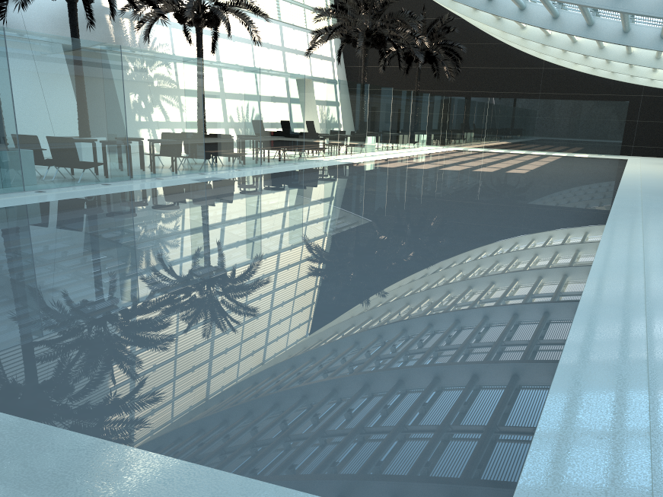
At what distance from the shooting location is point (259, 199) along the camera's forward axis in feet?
41.8

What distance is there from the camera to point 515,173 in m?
21.8

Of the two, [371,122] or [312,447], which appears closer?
[312,447]

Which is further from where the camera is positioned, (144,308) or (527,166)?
(527,166)

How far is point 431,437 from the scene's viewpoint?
3.30 m

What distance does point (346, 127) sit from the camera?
25.5m

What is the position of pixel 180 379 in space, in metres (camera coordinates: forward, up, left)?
(3.96, -0.79, 0.92)

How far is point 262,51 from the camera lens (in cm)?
3304

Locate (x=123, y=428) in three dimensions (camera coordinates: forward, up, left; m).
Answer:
(3.30, -0.91, 1.06)

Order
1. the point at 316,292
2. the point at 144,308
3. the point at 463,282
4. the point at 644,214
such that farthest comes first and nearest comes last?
the point at 644,214 > the point at 463,282 > the point at 316,292 > the point at 144,308

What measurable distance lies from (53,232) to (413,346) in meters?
5.79

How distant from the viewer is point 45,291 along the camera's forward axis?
5.84 m

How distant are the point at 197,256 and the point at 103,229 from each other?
219 cm

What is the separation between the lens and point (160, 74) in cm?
1554

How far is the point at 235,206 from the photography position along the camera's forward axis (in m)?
11.7

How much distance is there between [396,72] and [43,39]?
3035cm

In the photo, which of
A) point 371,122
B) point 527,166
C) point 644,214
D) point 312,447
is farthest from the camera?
point 371,122

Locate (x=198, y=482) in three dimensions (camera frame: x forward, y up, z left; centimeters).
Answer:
(278, -101, 58)

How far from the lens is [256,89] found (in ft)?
63.5

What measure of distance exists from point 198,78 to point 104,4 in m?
8.93

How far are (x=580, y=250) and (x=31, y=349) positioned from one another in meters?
6.84

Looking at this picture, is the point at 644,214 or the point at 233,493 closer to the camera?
the point at 233,493

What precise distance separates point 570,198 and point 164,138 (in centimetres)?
921
